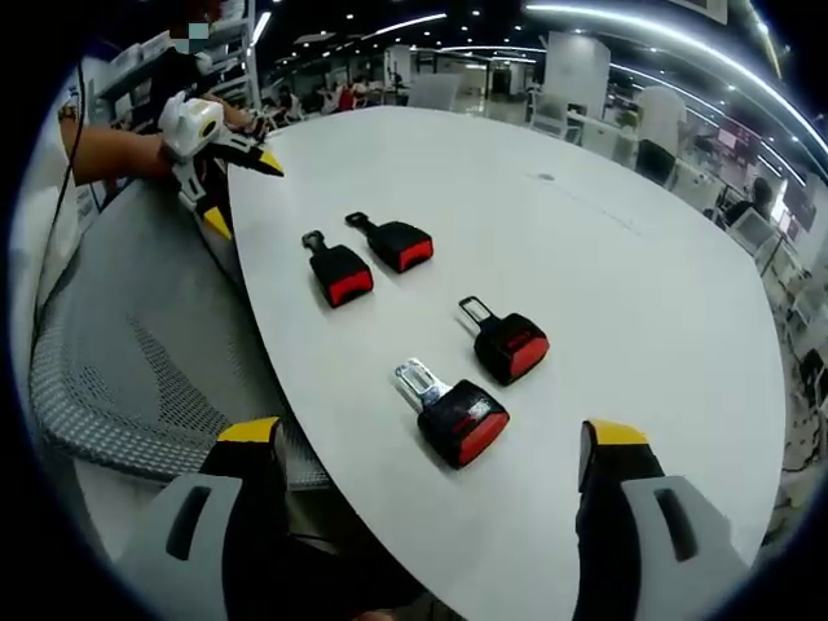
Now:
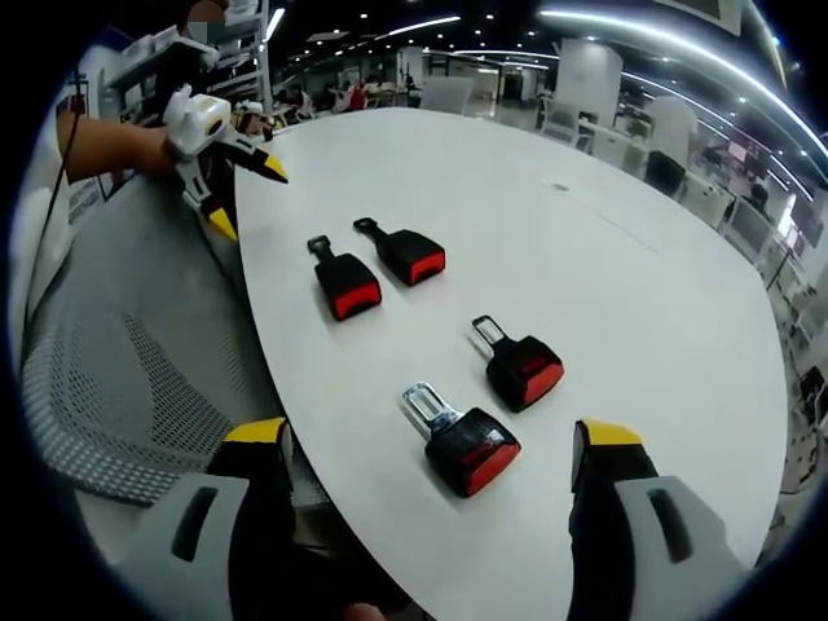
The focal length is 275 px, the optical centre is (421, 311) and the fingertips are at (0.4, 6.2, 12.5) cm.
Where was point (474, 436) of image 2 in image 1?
[463, 407]
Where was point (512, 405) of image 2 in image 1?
[501, 379]
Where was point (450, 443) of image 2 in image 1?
[441, 414]
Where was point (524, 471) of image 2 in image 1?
[515, 441]
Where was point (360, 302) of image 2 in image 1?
[353, 289]
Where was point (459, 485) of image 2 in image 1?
[451, 455]
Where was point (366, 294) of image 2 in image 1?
[359, 281]
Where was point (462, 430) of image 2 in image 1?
[451, 401]
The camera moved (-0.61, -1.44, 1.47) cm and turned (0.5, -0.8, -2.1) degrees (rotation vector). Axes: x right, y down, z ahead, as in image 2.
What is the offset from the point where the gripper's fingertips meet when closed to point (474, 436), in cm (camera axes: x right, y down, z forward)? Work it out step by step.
Match in image 1: (463, 407)
Lens distortion: too large to triangulate
Estimated depth ~ 16.5 cm
Right of the camera ~ 3.5 cm
Down from the camera ~ 8.2 cm
From the fingertips = (right, down, depth) - fingertips = (3.5, 8.2, 16.5) - (0.4, 6.2, 12.5) = (3.1, 2.0, 4.0) cm
Between the fingers? no
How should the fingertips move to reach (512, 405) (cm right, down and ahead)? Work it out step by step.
Match in image 1: (501, 379)
Lens distortion: too large to triangulate
Estimated depth ~ 20.2 cm
Right of the camera ~ 7.3 cm
Down from the camera ~ 7.5 cm
From the fingertips = (right, down, depth) - fingertips = (7.3, 7.5, 20.2) - (0.4, 6.2, 12.5) = (6.9, 1.3, 7.7) cm
Between the fingers? no
